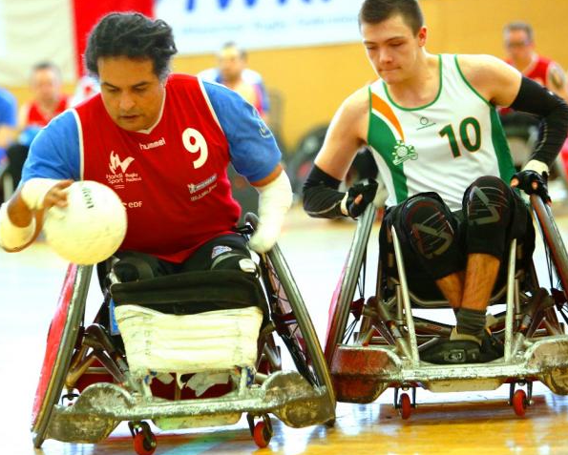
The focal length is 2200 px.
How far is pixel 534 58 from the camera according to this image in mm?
16449

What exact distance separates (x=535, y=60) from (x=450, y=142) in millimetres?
9735

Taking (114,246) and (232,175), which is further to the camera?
(232,175)

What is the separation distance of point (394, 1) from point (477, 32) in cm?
1506

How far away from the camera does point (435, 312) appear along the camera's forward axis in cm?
987

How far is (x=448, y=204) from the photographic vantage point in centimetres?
677

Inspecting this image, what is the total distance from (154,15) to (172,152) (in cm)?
1733

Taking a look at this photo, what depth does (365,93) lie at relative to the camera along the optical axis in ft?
22.8

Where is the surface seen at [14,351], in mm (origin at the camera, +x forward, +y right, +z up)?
(9111, -1117, -515)

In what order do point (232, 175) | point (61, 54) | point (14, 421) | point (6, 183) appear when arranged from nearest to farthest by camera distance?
point (14, 421), point (232, 175), point (6, 183), point (61, 54)

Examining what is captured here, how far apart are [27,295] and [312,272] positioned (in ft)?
5.54

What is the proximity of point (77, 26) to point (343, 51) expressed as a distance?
2947mm

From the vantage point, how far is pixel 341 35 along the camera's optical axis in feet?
75.0

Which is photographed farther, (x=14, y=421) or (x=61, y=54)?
(x=61, y=54)

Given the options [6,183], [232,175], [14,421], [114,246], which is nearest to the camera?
[114,246]

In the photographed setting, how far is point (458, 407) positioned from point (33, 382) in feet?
6.27

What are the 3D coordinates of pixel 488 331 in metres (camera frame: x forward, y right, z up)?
(6.30, 0.59, -0.30)

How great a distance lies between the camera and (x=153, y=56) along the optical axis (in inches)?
228

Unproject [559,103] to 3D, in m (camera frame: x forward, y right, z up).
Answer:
(6.91, 0.87, 0.39)

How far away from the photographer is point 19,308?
38.8 ft

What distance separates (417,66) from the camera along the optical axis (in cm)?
680

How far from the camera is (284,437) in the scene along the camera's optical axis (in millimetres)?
5953
